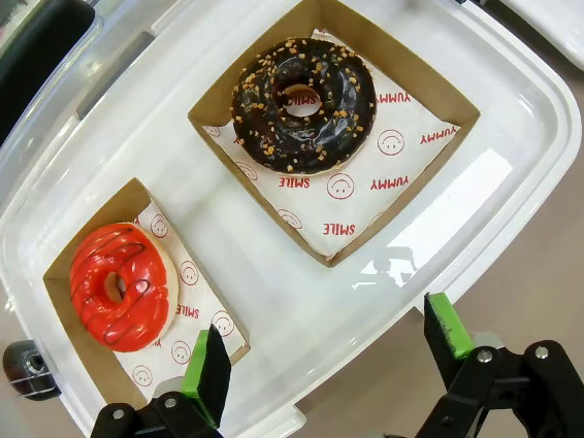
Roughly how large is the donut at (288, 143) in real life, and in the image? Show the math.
Physical size ≈ 9.1 cm
Edge pixels: (231, 106), (375, 106)
Apparent size = 375 − 231 = 144 px
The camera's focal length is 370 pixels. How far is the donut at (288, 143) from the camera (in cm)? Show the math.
Depth = focal length × physical size ÷ apparent size = 370 × 9.1 ÷ 144 = 23.4 cm
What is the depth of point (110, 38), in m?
0.287
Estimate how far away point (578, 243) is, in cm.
20.4
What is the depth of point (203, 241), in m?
0.259
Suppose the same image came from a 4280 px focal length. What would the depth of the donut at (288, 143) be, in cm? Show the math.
Depth = focal length × physical size ÷ apparent size = 4280 × 9.1 ÷ 144 = 270.5 cm
